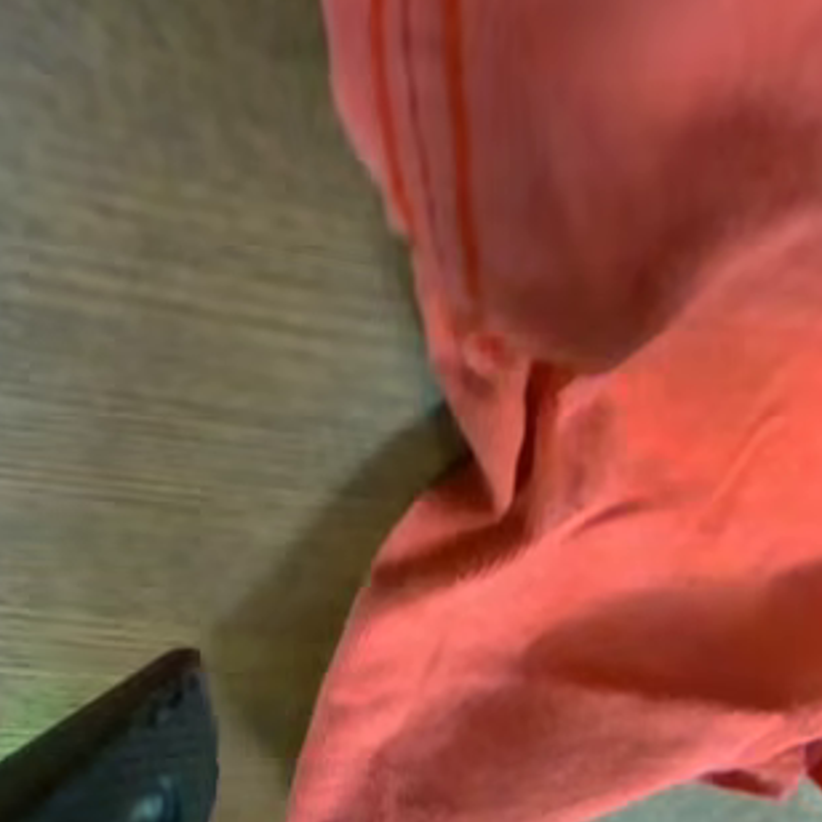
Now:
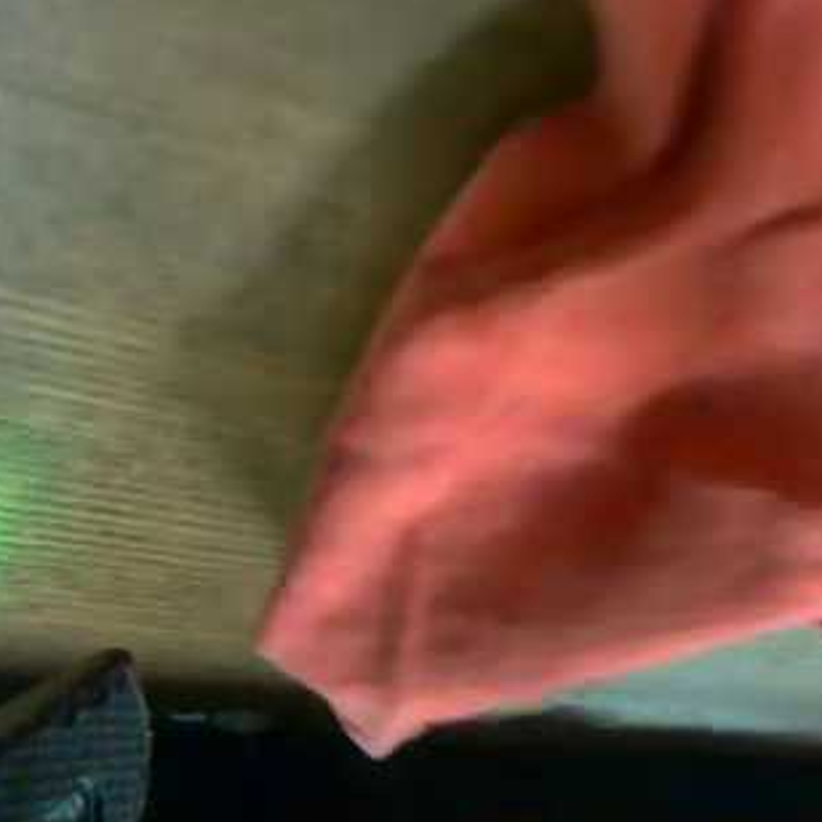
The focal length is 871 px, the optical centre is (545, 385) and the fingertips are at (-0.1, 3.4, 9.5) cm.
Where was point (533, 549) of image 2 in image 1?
[470, 755]
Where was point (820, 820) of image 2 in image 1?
out of view
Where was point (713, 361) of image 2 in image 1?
[574, 611]
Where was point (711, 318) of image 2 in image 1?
[566, 585]
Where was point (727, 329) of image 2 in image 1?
[578, 590]
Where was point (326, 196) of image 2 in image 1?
[312, 538]
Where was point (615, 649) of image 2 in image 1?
out of view
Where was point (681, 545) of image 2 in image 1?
[575, 740]
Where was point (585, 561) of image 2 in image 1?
[508, 760]
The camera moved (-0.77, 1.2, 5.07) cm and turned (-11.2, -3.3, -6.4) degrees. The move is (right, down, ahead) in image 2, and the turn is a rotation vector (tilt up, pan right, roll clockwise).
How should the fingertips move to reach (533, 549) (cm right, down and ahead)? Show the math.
Match in image 1: (470, 755)
Lens distortion: small
With the camera's turn undone = (470, 755) rotated by (11.2, 3.3, 6.4) degrees = (494, 559)
Parallax in x = 494 - 533 = -39 px
Pixels from centre = 494 - 545 = -51 px
Depth = (focal length * move right - pixels from centre * move ahead) / parallax = (871 * (-0.77) - (-51) * 5.07) / (-39) = (-670.67 - (-258.57)) / (-39) = -412.1 / (-39) = 10.6 cm
Right of the camera = (x - centre x) * depth / focal length = (533 - 545) * 10.6 / 871 = -0.1 cm
Down from the camera = (y - centre y) * depth / focal length = (549 - 385) * 10.6 / 871 = 2.0 cm
From the fingertips = (right, down, depth) - fingertips = (-0.1, 2.0, 10.6) - (-0.1, 3.4, 9.5) = (0.0, -1.4, 1.1) cm
Would closing now pinch that exact spot? no
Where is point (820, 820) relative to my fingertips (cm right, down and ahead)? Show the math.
Match in image 1: out of view, so can't triangulate
Estimated depth ~ 20.1 cm
Right of the camera = (x - centre x) * depth / focal length = (820 - 545) * 20.1 / 871 = 6.3 cm
Down from the camera = (y - centre y) * depth / focal length = (820 - 385) * 20.1 / 871 = 10.0 cm
From the fingertips = (right, down, depth) - fingertips = (6.3, 10.0, 20.1) - (-0.1, 3.4, 9.5) = (6.4, 6.6, 10.6) cm
Would closing now pinch that exact spot? no
